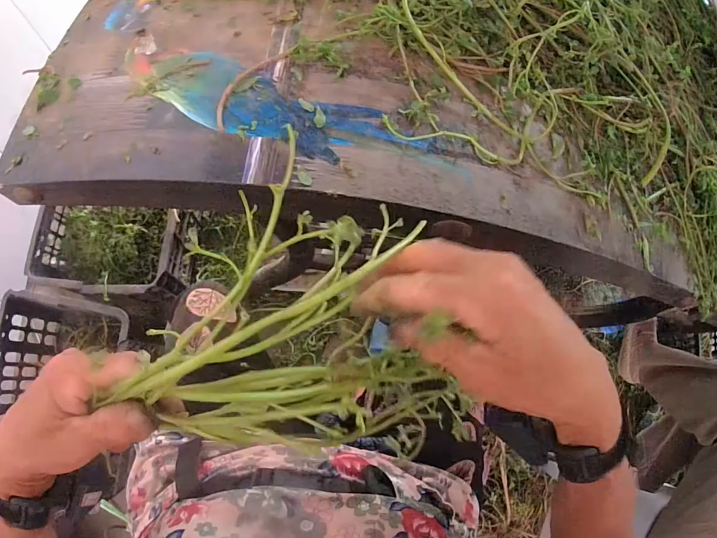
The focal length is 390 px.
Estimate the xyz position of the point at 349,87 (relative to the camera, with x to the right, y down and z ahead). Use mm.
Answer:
(0, -131, 261)

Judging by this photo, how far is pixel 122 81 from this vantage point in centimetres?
24.6

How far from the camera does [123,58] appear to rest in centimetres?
25.4

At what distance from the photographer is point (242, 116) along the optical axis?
0.807ft

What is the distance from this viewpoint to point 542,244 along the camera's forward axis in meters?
1.07

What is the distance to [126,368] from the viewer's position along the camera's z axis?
0.15m

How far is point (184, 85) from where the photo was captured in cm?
24.9

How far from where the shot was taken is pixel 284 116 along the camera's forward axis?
249 millimetres

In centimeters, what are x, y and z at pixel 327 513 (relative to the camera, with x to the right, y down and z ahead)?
(-1.4, 17.0, 23.3)

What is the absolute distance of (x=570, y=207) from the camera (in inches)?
10.41

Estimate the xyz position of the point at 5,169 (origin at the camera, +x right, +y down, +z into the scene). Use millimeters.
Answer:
(-279, -98, 213)

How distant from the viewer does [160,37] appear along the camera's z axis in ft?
0.87

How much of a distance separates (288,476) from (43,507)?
0.19 meters

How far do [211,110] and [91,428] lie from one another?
21.8 centimetres

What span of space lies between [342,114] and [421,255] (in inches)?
4.82
